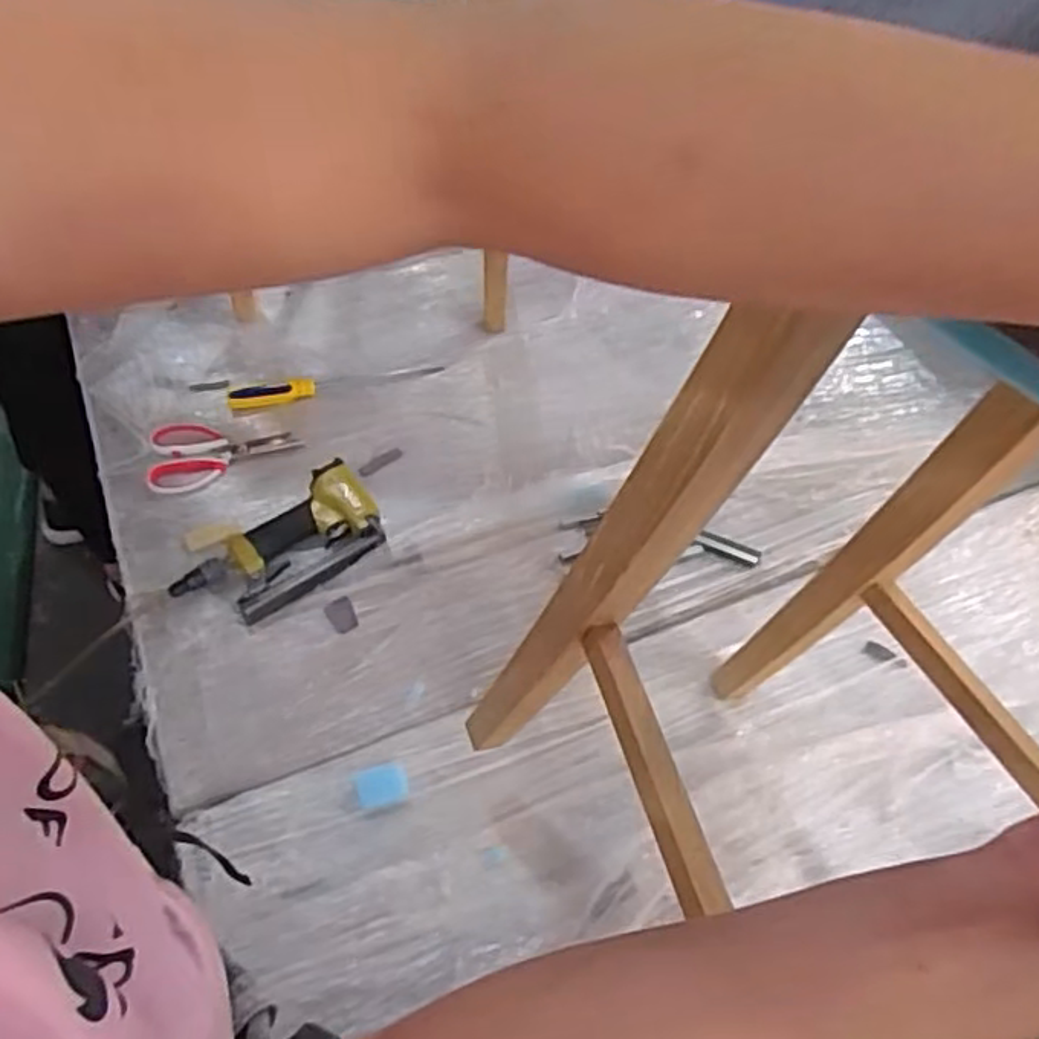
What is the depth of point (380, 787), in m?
0.859
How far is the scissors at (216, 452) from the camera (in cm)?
110.8
